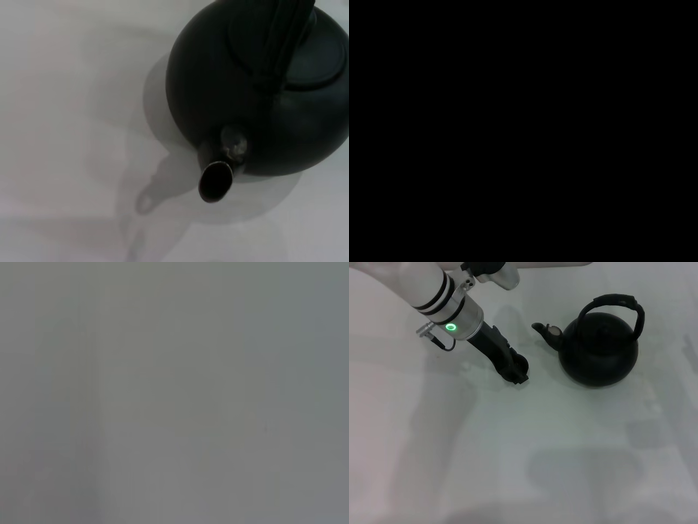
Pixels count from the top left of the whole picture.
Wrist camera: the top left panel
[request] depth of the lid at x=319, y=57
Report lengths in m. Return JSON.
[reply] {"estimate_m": 0.196}
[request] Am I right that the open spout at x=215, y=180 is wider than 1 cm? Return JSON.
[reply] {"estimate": true}
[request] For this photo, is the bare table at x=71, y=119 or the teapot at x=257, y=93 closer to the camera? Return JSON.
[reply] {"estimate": "teapot"}
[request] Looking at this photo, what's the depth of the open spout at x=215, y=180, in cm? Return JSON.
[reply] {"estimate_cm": 15.6}
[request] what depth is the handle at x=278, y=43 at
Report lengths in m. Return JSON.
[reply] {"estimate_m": 0.159}
